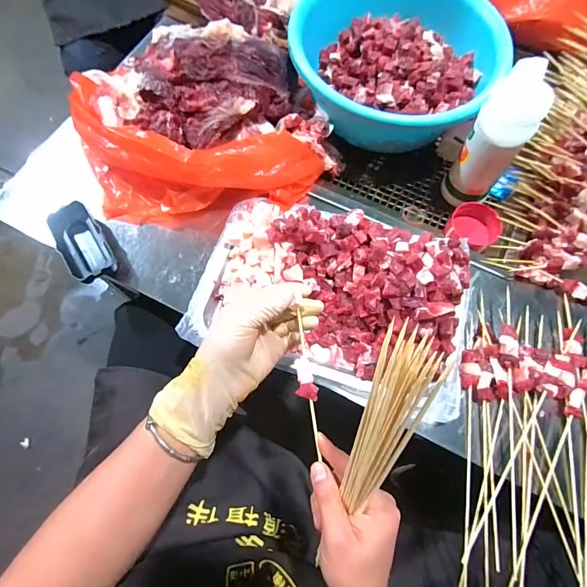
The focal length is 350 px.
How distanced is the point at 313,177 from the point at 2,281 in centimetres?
104.9

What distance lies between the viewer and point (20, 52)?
139.3 cm

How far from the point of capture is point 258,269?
0.430 metres

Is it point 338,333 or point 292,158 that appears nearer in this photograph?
point 338,333

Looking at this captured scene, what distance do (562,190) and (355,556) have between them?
46.2cm

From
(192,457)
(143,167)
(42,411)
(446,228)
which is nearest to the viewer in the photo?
(192,457)

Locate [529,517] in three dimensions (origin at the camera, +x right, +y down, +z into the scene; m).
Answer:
(0.242, 0.231, 0.347)

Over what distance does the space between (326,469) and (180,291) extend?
0.901 feet

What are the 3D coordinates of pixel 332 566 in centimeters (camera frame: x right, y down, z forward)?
(2.9, 20.4, 25.3)

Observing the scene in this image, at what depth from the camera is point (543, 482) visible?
35.8 cm

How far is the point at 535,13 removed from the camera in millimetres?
521

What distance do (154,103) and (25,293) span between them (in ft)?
2.887

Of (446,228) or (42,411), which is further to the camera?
(42,411)

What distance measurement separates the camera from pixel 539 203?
0.454 m

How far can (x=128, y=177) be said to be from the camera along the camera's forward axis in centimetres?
48.5

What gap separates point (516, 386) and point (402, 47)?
465 mm

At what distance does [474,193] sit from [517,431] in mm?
304

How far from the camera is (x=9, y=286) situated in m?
1.057

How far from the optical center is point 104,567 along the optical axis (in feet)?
0.851

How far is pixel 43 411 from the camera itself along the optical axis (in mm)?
913

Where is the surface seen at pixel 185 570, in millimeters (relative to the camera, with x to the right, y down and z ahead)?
(-114, 297, 366)

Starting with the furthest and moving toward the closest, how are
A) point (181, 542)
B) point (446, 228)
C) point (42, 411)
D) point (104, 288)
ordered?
point (104, 288) > point (42, 411) > point (446, 228) > point (181, 542)

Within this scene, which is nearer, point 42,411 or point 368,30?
point 368,30
